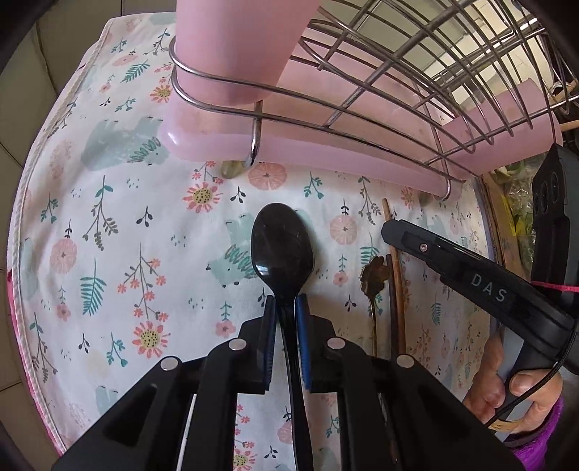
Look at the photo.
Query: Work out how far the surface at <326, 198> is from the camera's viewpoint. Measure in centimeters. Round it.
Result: 15 cm
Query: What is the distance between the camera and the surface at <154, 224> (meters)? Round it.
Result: 0.11 m
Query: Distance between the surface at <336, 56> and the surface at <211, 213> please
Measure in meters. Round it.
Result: 0.21 m
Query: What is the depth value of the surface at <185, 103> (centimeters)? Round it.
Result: 9 cm
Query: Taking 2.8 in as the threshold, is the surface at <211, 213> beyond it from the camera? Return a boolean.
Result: True
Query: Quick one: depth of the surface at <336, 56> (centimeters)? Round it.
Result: 17 cm
